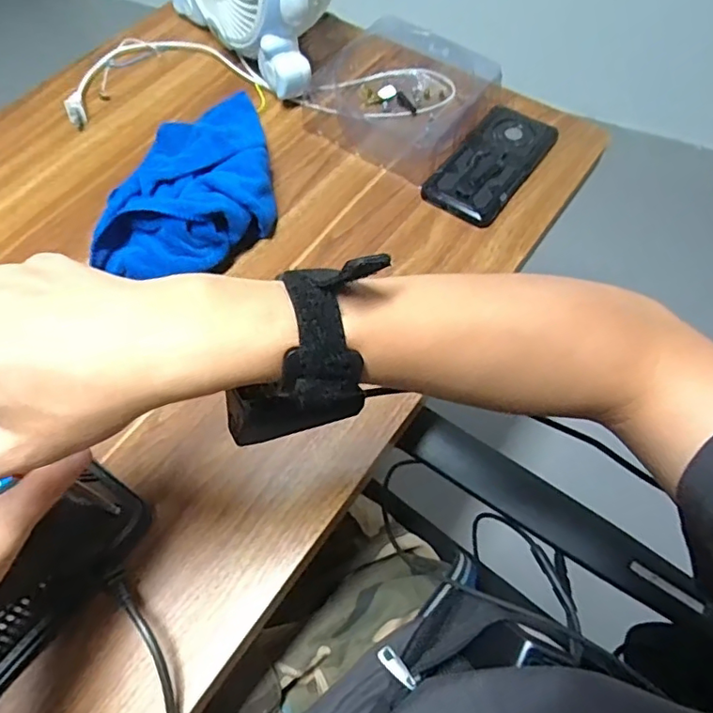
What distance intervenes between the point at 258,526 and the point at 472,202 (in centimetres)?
37.4

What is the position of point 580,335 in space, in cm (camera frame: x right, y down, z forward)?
(10.7, -1.0, 27.0)

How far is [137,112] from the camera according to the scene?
2.171 feet

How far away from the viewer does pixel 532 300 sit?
27.4cm

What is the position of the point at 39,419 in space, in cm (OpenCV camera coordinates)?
(-13.0, 2.6, 23.2)

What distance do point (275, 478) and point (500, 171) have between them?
0.391 meters

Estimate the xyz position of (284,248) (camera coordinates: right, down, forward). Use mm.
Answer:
(-71, -106, 552)

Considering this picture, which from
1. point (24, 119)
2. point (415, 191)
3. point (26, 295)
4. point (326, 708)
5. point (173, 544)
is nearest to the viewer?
point (26, 295)

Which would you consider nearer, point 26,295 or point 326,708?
point 26,295

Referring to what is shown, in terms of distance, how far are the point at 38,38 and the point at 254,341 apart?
262.9 centimetres

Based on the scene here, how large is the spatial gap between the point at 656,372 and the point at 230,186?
388mm

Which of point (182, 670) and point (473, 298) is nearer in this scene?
point (473, 298)

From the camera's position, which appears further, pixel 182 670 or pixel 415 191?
pixel 415 191

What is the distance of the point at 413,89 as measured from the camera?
66.6 cm

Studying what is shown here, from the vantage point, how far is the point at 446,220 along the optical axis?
0.572 metres

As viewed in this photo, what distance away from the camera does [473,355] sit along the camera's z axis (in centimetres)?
26.6

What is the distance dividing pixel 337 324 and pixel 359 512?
1.364 feet

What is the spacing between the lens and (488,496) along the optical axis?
1.717ft

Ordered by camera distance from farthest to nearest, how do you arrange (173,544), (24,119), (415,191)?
1. (24,119)
2. (415,191)
3. (173,544)

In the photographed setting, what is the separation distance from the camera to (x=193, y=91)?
681 millimetres

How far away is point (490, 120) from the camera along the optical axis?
63.6 cm

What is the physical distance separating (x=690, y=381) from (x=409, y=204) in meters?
0.372

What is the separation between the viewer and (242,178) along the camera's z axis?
20.41 inches
